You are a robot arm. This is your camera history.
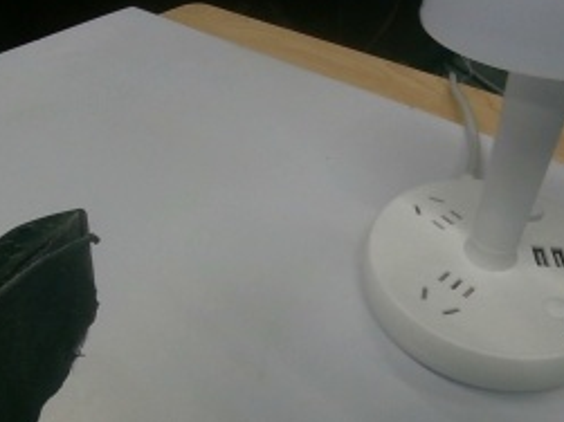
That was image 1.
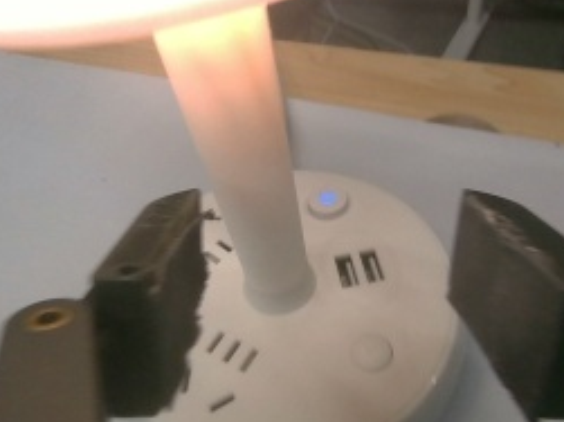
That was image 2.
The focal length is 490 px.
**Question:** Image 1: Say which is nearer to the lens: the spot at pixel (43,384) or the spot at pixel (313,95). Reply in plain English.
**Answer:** Between the spot at pixel (43,384) and the spot at pixel (313,95), the lens is nearest to the spot at pixel (43,384).

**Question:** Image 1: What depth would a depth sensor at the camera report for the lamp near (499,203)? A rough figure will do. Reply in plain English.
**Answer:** Looking through the camera, the lamp near (499,203) is about 8 inches away.

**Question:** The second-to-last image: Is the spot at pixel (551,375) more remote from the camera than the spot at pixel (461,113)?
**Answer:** no

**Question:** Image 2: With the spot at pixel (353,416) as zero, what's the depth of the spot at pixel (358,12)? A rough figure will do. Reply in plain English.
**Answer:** The spot at pixel (358,12) sits deeper in the scene than the spot at pixel (353,416), by 61 inches.

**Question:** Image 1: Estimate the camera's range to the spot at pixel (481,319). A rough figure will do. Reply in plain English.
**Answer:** The depth of the spot at pixel (481,319) is 8 inches.

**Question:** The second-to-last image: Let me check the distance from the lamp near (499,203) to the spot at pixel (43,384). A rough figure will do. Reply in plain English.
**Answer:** Taking depth into account, the lamp near (499,203) and the spot at pixel (43,384) are 7 inches apart.

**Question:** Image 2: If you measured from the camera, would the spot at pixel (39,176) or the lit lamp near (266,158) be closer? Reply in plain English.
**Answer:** Comparing the spot at pixel (39,176) and the lit lamp near (266,158), the smaller distance from the camera belongs to the lit lamp near (266,158).

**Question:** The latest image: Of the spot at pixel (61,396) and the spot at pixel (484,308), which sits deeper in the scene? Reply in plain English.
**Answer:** Comparing the spot at pixel (61,396) with the spot at pixel (484,308), the object at greater depth is the spot at pixel (484,308).

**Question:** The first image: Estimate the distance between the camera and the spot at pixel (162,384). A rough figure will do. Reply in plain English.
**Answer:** The z-distance from the camera to the spot at pixel (162,384) is 9 inches.

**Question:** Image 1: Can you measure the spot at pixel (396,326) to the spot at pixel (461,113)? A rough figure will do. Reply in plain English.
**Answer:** Going straight from the spot at pixel (396,326) to the spot at pixel (461,113) covers 9 inches.

